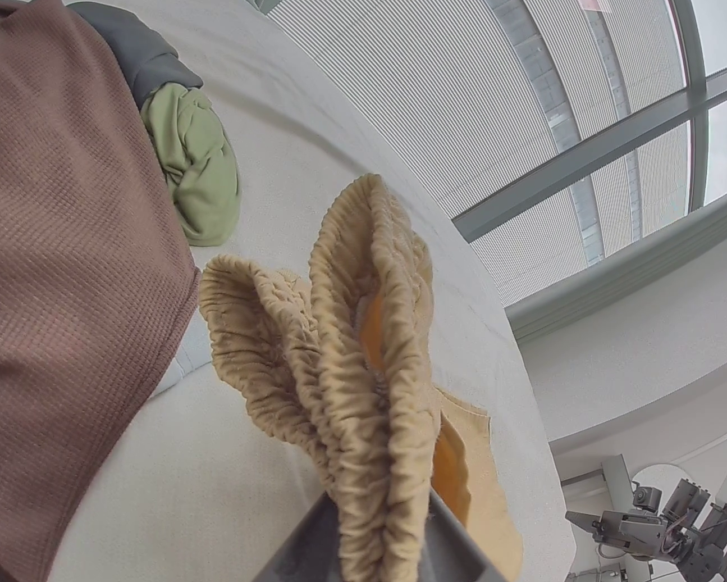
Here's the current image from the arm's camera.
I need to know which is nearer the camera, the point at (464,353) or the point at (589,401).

The point at (464,353).

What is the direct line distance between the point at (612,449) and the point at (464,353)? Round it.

About 239 cm.

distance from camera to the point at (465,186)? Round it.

Looks like 141 cm.

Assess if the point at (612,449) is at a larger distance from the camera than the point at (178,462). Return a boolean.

True

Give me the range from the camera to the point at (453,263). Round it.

Estimated at 84 cm.

